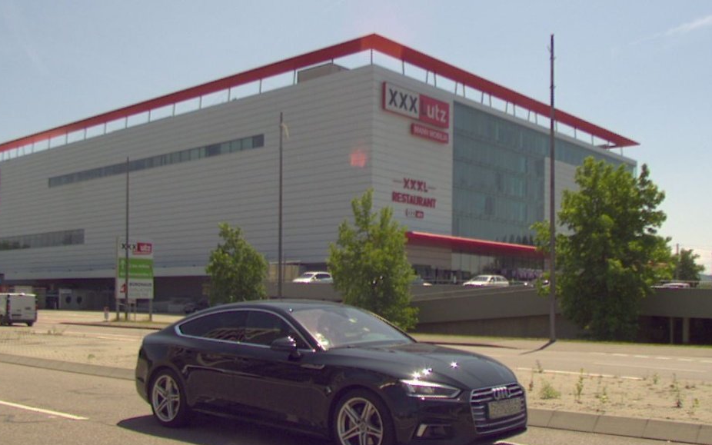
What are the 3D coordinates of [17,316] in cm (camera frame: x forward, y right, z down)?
(4313, -1948, 524)

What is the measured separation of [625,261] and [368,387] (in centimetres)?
2924

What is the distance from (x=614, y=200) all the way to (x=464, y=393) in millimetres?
30140

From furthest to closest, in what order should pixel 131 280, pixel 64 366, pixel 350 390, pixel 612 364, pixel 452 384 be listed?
1. pixel 131 280
2. pixel 612 364
3. pixel 64 366
4. pixel 350 390
5. pixel 452 384

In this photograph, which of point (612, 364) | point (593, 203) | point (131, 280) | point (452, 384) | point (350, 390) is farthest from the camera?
point (131, 280)

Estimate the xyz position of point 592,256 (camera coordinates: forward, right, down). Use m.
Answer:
(32.62, 9.89, 1.42)

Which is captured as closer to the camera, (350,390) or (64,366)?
(350,390)

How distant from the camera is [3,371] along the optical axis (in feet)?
50.1

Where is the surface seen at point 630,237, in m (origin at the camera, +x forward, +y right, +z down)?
(32.79, 11.51, 0.67)

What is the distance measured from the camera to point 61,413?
9560 mm

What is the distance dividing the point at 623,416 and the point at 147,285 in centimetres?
5032

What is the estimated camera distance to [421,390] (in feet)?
20.8

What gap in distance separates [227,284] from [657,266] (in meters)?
26.9

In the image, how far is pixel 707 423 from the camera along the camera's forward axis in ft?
24.5

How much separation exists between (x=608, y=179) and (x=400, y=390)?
97.2 feet

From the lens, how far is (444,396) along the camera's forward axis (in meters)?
6.17

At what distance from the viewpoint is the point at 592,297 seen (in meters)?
32.8

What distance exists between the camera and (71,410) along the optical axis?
31.6 feet

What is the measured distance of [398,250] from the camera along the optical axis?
140ft

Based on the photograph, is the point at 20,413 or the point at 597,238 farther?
the point at 597,238

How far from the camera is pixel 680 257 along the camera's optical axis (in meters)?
32.2

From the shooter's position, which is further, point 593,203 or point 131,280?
point 131,280

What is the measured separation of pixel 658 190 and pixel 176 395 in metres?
28.5
